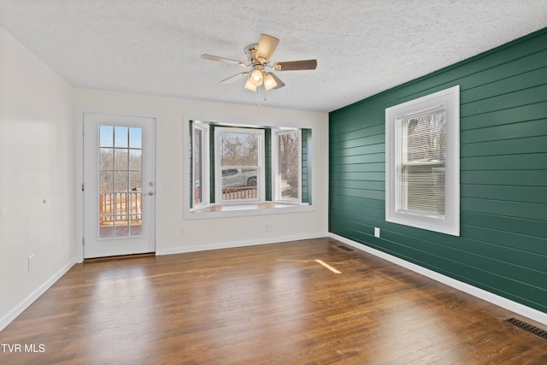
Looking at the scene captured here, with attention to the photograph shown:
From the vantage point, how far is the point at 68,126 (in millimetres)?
3545

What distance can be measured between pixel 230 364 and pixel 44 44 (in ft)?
10.3

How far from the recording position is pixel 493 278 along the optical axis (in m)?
2.61

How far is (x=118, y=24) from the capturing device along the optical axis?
2.18 m

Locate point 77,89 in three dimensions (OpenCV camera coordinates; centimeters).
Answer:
(-269, -128, 374)

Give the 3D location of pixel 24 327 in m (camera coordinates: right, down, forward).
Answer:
(-1.99, 1.16, 2.17)

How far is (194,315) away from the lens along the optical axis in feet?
7.73

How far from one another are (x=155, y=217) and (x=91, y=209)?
83 cm

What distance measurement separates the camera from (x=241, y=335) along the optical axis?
81.7 inches

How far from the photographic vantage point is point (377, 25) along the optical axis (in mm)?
2201

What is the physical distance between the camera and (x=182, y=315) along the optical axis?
2355 mm

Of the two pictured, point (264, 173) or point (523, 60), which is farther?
point (264, 173)

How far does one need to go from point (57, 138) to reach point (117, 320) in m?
2.31

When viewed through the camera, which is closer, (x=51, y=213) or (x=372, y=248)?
(x=51, y=213)

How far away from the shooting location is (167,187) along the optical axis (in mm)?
4184

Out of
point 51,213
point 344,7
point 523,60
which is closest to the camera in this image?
point 344,7

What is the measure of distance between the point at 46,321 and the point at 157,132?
2662 millimetres

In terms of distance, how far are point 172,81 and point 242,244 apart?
274 centimetres

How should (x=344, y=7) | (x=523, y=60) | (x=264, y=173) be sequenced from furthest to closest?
(x=264, y=173)
(x=523, y=60)
(x=344, y=7)

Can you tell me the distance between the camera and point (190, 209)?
4.49 m

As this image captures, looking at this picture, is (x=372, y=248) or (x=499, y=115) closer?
(x=499, y=115)

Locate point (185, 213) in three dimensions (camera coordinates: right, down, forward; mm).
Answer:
(-1382, 485, 4301)

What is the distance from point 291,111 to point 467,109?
2.80 meters
